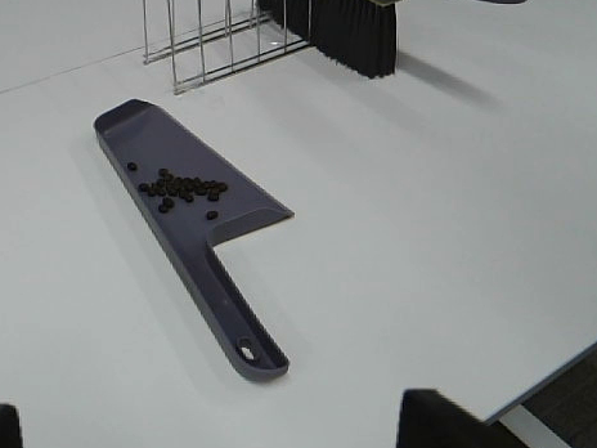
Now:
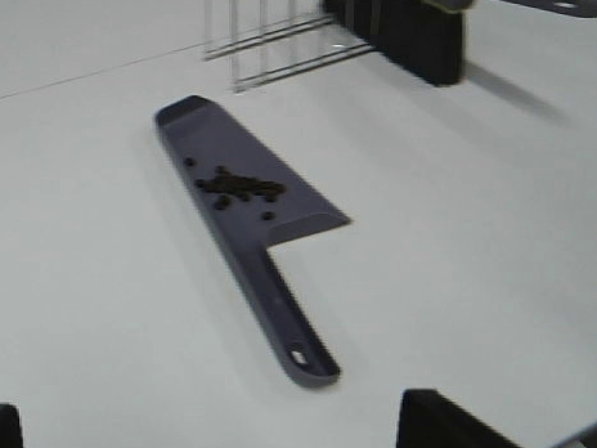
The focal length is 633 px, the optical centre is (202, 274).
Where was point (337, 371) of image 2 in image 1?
[286, 363]
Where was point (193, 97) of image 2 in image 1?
[133, 101]
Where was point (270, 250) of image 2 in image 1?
[215, 249]
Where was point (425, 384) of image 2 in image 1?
[371, 370]
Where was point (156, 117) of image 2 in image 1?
[96, 124]
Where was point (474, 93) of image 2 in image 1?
[409, 83]
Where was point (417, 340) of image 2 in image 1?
[362, 327]
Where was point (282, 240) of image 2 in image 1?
[226, 238]
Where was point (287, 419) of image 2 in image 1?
[239, 415]
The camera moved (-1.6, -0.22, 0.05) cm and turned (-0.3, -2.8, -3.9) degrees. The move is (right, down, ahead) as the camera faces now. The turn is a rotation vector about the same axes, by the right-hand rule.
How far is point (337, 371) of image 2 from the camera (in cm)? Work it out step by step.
In image 1: (286, 363)
Lens distortion: small
Corrected for the turn = (286, 363) rotated by (0.3, 2.8, 3.9) degrees = (311, 367)
Shift in x = 311 - 337 = -26 px
Pixels from centre = 311 - 202 = 109 px
Depth = (focal length * move right - pixels from centre * move ahead) / shift = (633 * (-1.6) - 109 * 0.05) / (-26) = (-1012.8 - 5.45) / (-26) = -1018.25 / (-26) = 39.2 cm
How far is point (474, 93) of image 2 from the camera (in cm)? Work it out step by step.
In image 1: (409, 83)
Lens distortion: small
Corrected for the turn = (409, 83) rotated by (0.3, 2.8, 3.9) degrees = (457, 92)
Shift in x = 457 - 474 = -17 px
Pixels from centre = 457 - 202 = 255 px
Depth = (focal length * move right - pixels from centre * move ahead) / shift = (633 * (-1.6) - 255 * 0.05) / (-17) = (-1012.8 - 12.75) / (-17) = -1025.55 / (-17) = 60.3 cm
